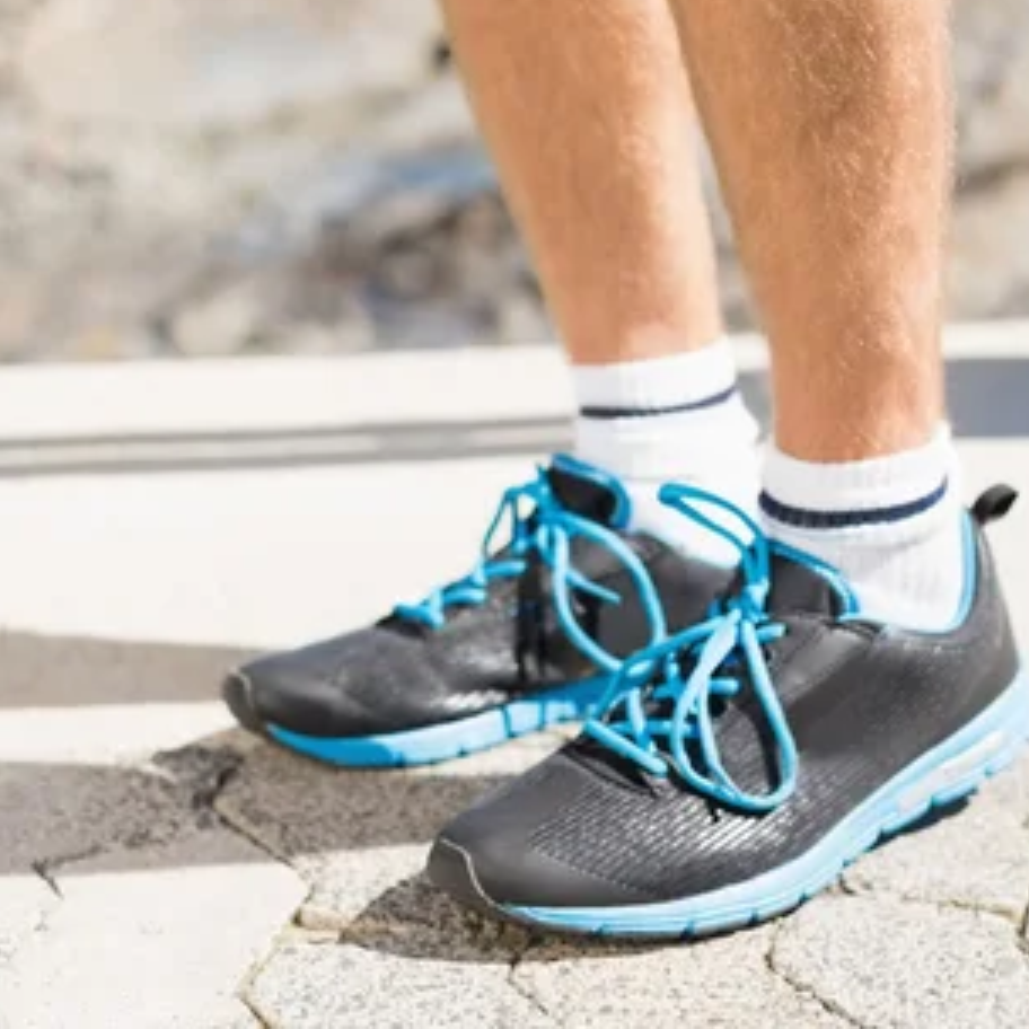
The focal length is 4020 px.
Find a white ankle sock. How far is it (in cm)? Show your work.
Position in the image: (671, 434)
Endpoints: (621, 360), (726, 560)
Size in pixels = √((726 - 621)² + (560 - 360)²) = 226 px
Actual size ≈ 9.6 cm
Depth = focal length × actual size / size in pixels = 4020 × 9.6 / 226 = 170.8 cm
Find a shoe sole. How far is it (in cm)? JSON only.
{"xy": [800, 874], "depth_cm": 152.3}
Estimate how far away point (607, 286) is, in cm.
172.1
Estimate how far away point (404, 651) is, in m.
1.679
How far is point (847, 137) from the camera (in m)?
1.521
